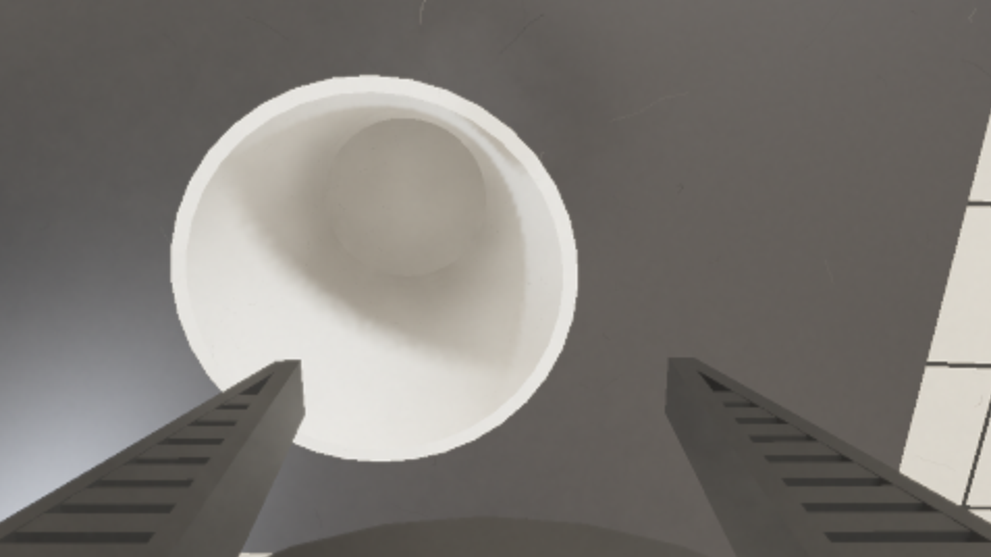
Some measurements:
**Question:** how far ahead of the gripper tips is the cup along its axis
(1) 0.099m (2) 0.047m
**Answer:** (1)

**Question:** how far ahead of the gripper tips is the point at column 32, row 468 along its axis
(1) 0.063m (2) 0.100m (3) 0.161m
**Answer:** (2)

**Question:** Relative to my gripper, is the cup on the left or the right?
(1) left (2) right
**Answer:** (1)

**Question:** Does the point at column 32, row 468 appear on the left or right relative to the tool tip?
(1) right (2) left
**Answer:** (2)

